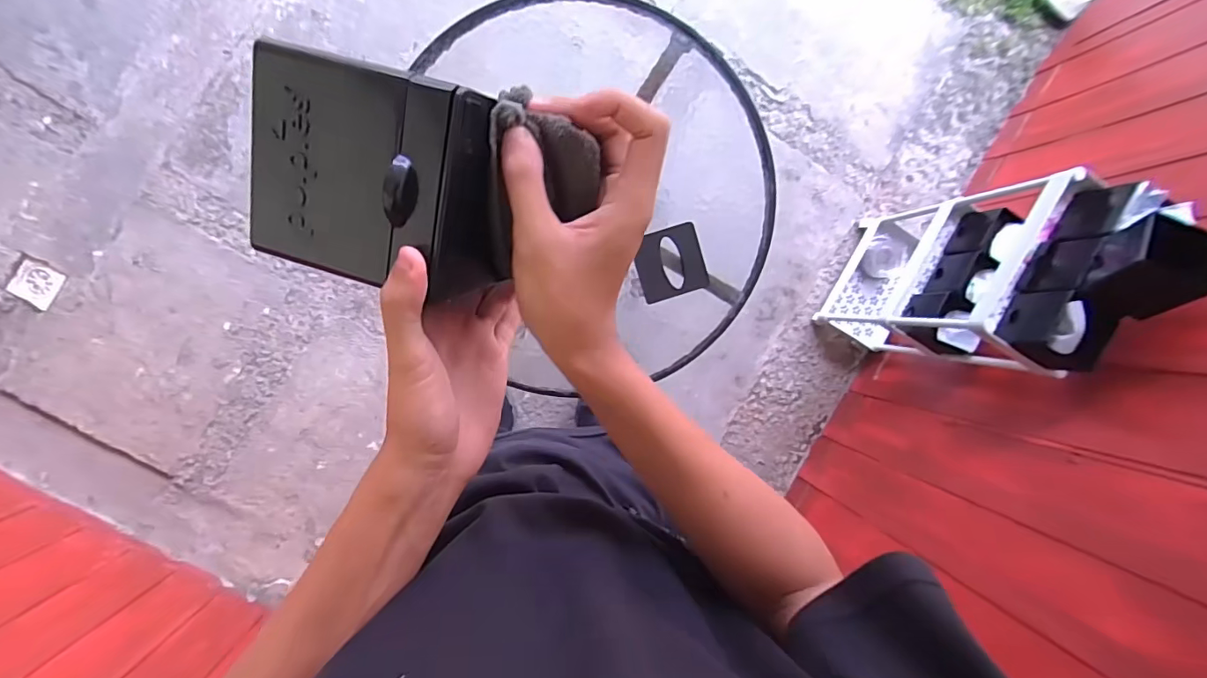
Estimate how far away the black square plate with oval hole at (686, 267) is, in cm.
76.7
